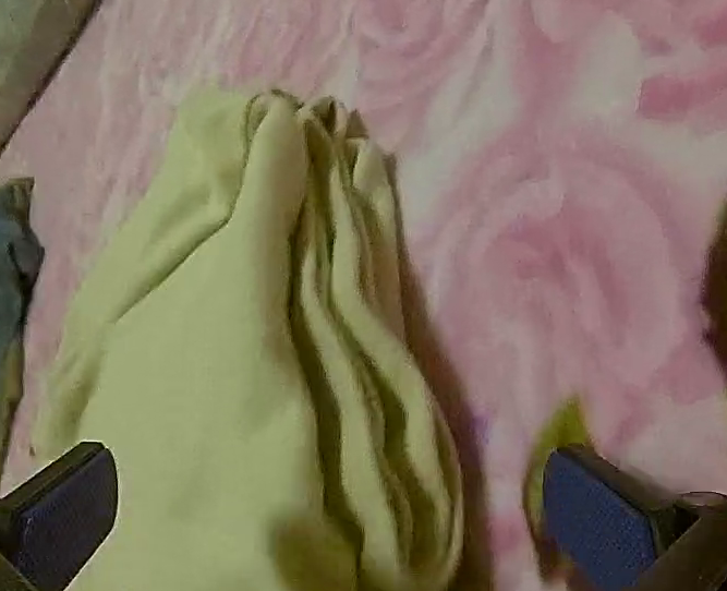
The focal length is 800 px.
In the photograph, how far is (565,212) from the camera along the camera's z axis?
17.8 cm

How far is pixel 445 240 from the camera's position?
8.22 inches

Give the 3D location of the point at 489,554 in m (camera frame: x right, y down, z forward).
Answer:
(0.029, 0.059, 0.177)

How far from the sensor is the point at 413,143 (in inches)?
8.95

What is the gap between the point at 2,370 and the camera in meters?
0.637

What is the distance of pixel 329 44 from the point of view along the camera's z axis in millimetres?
280

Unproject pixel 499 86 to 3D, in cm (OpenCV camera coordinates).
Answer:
(3.6, -5.3, 20.2)

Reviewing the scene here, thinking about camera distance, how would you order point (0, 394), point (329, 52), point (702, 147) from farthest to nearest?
point (0, 394), point (329, 52), point (702, 147)

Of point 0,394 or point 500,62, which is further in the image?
point 0,394

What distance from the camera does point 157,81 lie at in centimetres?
44.9

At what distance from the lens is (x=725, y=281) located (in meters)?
0.142

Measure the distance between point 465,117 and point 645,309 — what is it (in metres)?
0.080

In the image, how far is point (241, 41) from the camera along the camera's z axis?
35.1 cm

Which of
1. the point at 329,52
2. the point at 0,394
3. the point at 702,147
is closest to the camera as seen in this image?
the point at 702,147

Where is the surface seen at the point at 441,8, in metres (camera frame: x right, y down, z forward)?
(0.024, -0.084, 0.228)

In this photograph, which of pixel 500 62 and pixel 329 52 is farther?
pixel 329 52

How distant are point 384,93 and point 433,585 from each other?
0.478ft

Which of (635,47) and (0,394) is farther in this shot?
(0,394)

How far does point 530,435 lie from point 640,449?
30 mm

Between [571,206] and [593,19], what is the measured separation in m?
0.046

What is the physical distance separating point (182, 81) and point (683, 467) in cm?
34.7

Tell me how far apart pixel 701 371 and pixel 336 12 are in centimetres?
19.5

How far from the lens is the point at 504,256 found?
191 mm
